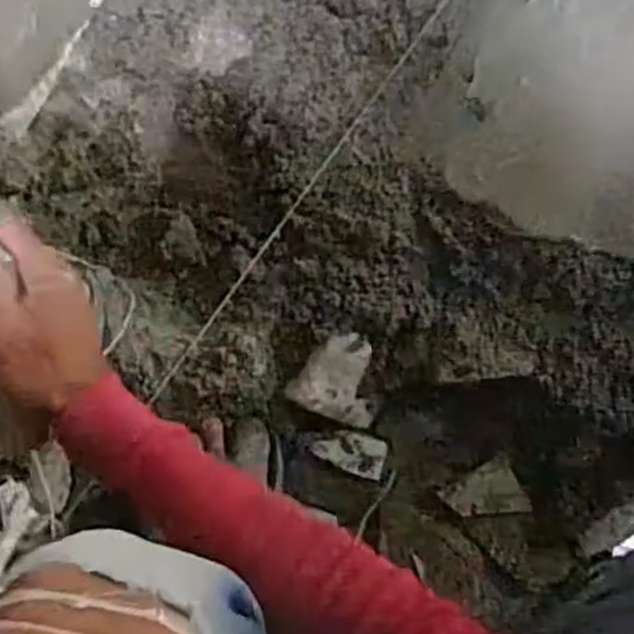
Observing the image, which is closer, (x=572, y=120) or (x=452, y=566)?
(x=572, y=120)

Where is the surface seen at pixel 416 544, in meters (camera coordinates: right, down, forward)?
(0.087, 0.200, 0.692)

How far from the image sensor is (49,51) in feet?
1.88

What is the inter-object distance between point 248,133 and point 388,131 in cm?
10.0

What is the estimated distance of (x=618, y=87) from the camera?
1.998ft

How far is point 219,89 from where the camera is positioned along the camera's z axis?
59.4 centimetres

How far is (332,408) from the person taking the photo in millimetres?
639

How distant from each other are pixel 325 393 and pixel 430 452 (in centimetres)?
11.2

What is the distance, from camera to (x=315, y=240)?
23.51 inches

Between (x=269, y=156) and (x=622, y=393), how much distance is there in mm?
327

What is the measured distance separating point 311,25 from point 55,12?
0.17 meters

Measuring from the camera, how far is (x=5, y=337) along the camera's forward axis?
466 millimetres

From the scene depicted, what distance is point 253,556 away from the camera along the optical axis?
0.45 m

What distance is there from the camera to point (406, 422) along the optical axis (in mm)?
663

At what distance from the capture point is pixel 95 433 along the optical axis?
0.48 meters

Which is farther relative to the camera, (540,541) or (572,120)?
(540,541)

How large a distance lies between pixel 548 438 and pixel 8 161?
1.546 ft

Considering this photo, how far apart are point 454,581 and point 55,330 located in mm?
419

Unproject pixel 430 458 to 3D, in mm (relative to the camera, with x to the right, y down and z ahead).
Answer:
(97, 122, 676)

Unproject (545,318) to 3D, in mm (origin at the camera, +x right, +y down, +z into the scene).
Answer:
(177, 4, 623)
